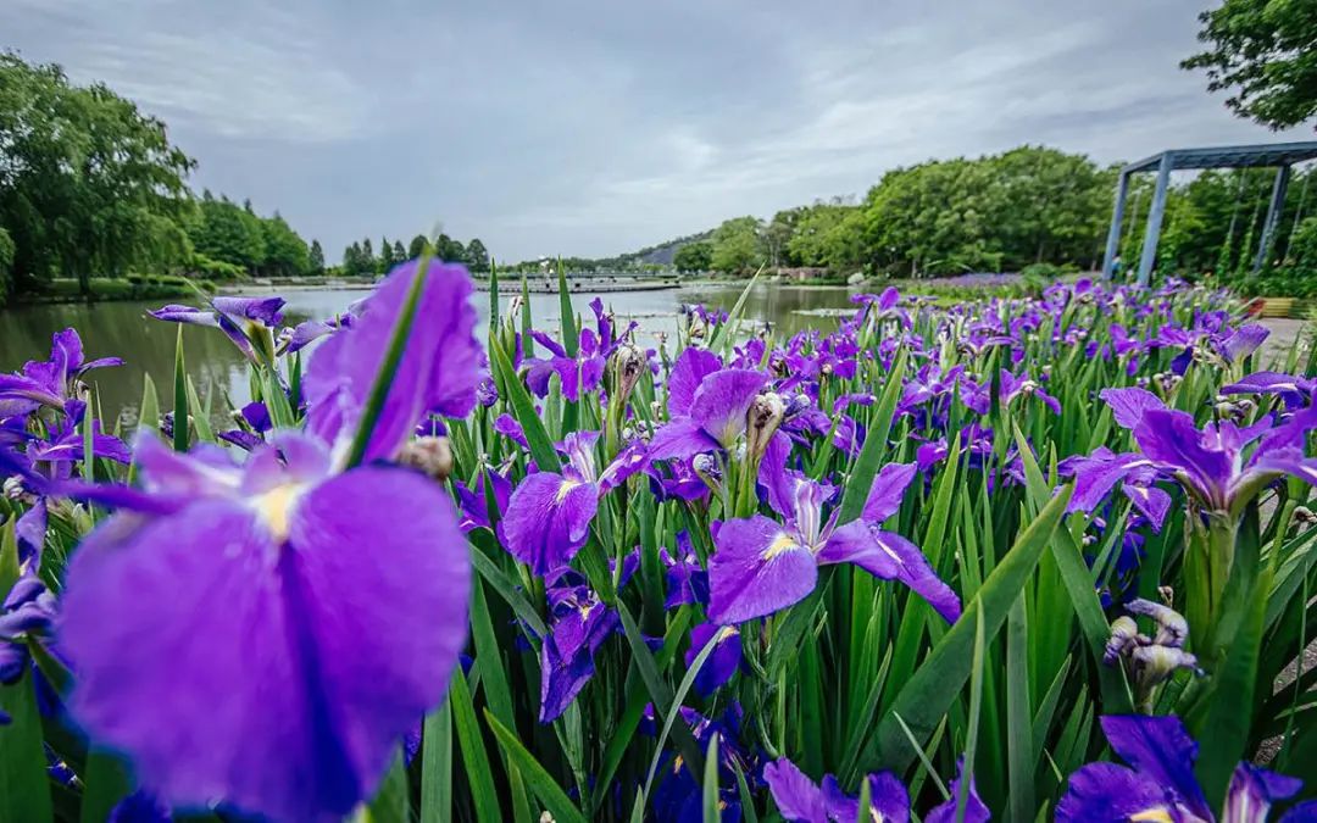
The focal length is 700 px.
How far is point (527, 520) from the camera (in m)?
0.359
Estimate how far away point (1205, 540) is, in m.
0.355
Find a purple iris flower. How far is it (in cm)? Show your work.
Pixel: (811, 544)
Opposite edges: (709, 565), (917, 546)
Size in pixels = sqrt((917 - 709)**2 + (565 - 546)**2) = 209 px
Actual size ~ 10.5 cm
Depth = focal length * actual size / size in pixels = 700 * 10.5 / 209 = 35.2 cm
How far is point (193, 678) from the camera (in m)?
0.327
